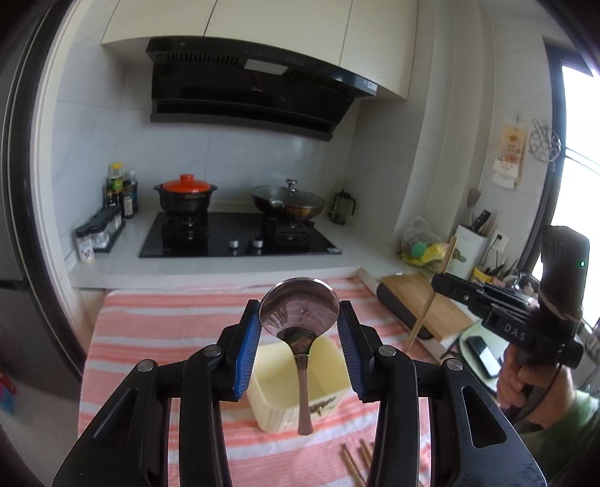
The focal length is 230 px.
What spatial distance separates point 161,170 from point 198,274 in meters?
0.650

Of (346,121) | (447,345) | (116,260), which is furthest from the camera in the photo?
(346,121)

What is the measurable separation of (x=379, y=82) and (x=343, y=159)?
556 millimetres

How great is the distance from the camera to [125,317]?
45.3 cm

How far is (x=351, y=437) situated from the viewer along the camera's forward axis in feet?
1.057

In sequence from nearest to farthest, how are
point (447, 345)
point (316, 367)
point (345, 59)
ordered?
point (316, 367), point (447, 345), point (345, 59)

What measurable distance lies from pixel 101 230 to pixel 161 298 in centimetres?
33.1

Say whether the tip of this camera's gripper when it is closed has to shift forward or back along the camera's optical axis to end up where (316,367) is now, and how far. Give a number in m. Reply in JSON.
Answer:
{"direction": "forward", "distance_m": 0.278}

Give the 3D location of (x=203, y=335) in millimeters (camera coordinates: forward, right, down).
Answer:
(490, -225, 207)

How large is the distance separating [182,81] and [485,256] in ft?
4.906

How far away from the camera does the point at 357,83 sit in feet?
2.373

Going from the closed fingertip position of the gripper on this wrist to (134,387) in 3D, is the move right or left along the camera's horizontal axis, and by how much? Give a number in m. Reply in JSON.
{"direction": "left", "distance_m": 0.051}

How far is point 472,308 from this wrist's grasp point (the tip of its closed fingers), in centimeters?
15.1

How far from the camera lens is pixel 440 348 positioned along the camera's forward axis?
0.506 meters

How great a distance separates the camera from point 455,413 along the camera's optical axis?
1.61 inches

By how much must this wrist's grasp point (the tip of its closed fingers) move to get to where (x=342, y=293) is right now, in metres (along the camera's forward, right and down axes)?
(0.639, 0.152, 0.119)

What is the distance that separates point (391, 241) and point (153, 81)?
48.57 inches

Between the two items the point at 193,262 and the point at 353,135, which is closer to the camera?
the point at 193,262

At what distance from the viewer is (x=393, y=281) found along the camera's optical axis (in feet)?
2.461

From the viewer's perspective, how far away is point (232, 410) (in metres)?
0.342

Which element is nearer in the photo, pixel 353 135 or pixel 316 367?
pixel 316 367

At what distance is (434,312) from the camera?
611 mm

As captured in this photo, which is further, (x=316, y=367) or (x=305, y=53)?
(x=305, y=53)

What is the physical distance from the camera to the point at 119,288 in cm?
52.9

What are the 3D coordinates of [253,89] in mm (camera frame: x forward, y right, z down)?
(775, -181, -650)

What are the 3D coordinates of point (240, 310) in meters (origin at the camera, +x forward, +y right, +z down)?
(0.600, -0.156, 0.170)

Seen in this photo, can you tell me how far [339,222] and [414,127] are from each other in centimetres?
66.7
